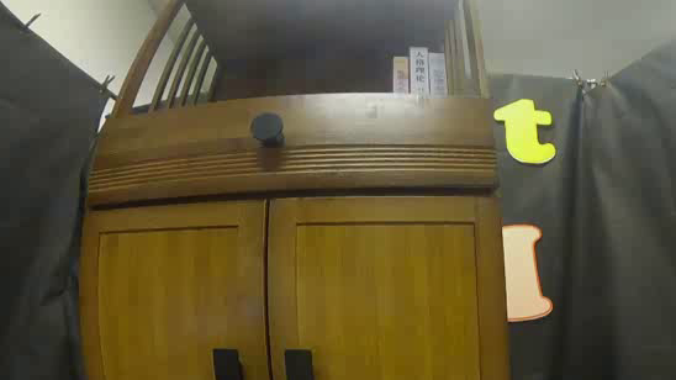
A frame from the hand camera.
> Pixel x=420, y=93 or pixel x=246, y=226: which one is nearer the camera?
Pixel x=246, y=226
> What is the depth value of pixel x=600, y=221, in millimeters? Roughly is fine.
872 mm
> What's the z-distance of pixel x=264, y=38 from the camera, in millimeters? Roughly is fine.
821 mm
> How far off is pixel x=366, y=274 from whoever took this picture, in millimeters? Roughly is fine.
452 mm
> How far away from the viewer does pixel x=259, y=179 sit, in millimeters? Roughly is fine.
501 mm
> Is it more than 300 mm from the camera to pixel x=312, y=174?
Yes
